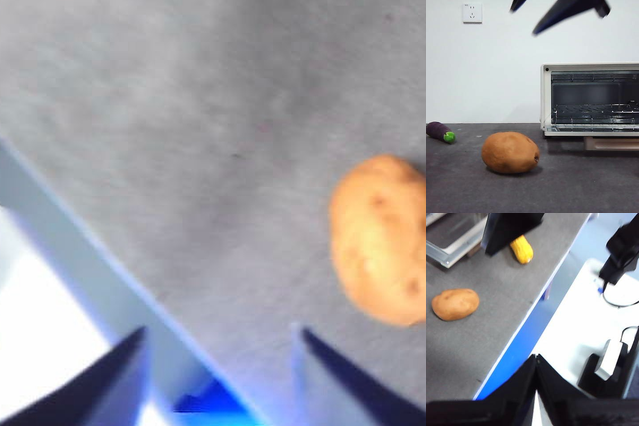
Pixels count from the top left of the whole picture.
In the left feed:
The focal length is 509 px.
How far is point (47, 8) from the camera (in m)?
0.504
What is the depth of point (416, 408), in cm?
9.0
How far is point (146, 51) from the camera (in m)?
0.437
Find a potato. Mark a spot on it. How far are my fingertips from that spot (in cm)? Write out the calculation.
Where the fingertips would meet: pixel (227, 338), depth ≈ 13.4 cm
Potato: pixel (394, 242), depth ≈ 26.3 cm
Forward = object depth − fingertip depth = 26.3 − 13.4 = 12.9 cm
Right of the fingertips ≈ 8.6 cm
Down from the fingertips ≈ -2.5 cm
Total distance = √(forward² + right² + down²) = √(12.9² + 8.6² + (-2.5)²) = 15.7 cm
